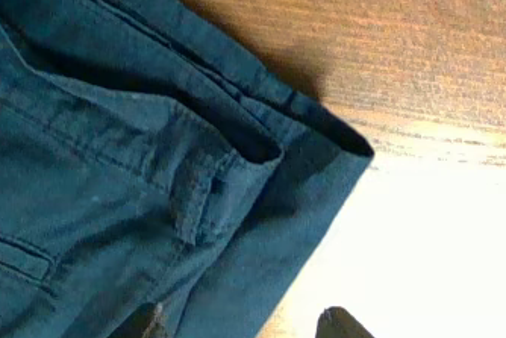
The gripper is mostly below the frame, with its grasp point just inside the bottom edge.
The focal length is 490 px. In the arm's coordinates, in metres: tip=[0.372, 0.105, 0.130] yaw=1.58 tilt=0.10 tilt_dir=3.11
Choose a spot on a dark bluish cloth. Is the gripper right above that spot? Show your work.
Dark bluish cloth: pixel (47, 164)
Where the gripper would land: (240, 132)
Error right in the picture ≈ -0.088 m
Error up in the picture ≈ -0.015 m
Picture right, in the arm's axes = (cos(yaw), sin(yaw)) = (cos(1.58), sin(1.58)) = (-0.009, 1.000)
Picture up, in the arm's axes = (-sin(yaw), cos(yaw)) = (-1.000, -0.009)
Move = error right × picture right + error up × picture up = -0.088 × (-0.009, 1.000) + (-0.015) × (-1.000, -0.009) = (0.016, -0.088) m
Target = tip + move = (0.372, 0.105) + (0.016, -0.088) = (0.388, 0.017) m
Distance to move = √(0.016² + (-0.088)²) = 0.089 m
Lined up (within 0.02 m)? 0.089 ≥ 0.02, so no
